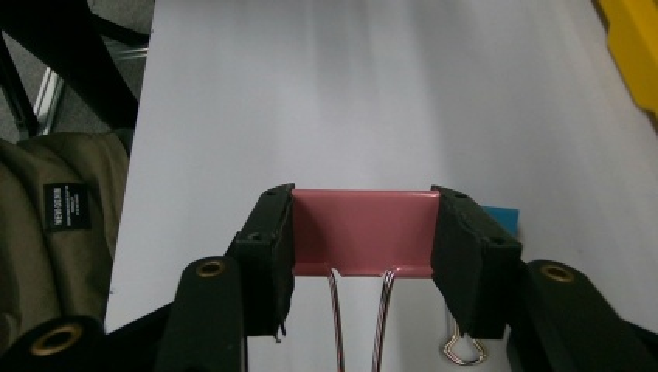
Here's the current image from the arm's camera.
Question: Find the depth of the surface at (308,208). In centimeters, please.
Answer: 8.4cm

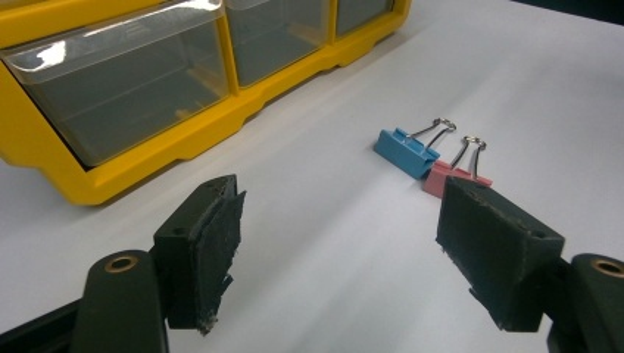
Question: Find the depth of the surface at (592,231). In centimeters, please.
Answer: 21.5cm

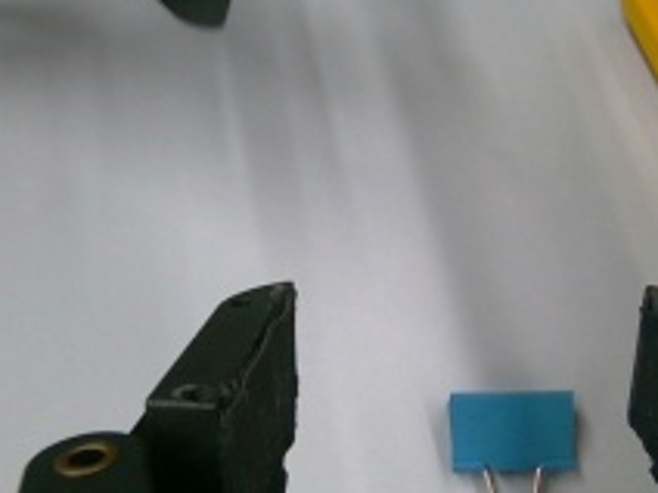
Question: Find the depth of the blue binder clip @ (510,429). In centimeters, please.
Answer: 21.7cm

